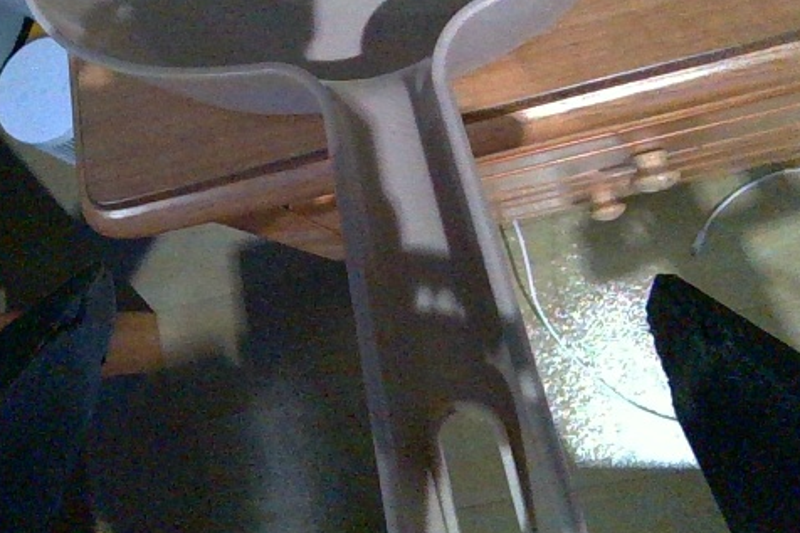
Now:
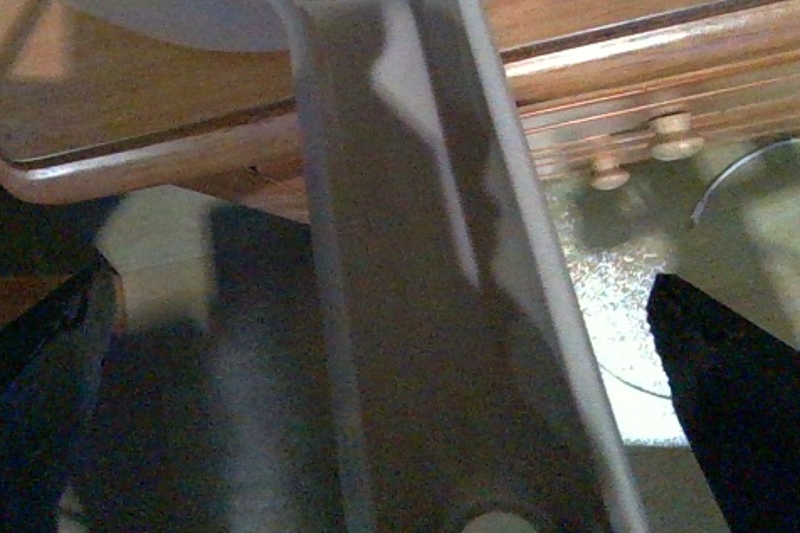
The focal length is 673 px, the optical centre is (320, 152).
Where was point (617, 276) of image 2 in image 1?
[626, 304]
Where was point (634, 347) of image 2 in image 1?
[646, 371]
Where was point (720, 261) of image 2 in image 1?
[722, 287]
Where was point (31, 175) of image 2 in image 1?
[113, 215]
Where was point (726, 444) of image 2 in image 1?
on the gripper
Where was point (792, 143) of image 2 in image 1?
[784, 174]
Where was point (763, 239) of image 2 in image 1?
[764, 265]
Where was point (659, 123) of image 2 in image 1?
[640, 159]
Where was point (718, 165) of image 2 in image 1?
[717, 196]
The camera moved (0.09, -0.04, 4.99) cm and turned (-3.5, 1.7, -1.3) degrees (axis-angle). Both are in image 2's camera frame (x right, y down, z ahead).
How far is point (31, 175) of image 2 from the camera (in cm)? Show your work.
In image 1: (113, 215)
Lens distortion: small
With the camera's turn undone = (113, 215) rotated by (3.5, -1.7, 1.3) degrees = (91, 169)
Disparity in x = 91 - 31 = 60 px
Pixels from centre = 91 - 320 = -229 px
Depth = (focal length * move right - pixels from centre * move ahead) / disparity = (673 * 0.09 - (-229) * 4.99) / 60 = (60.57 - (-1142.71)) / 60 = 1203.28 / 60 = 20.1 cm
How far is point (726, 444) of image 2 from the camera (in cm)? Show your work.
In image 1: it moves with the camera, so can't triangulate
Depth by eye ~ 8.5 cm
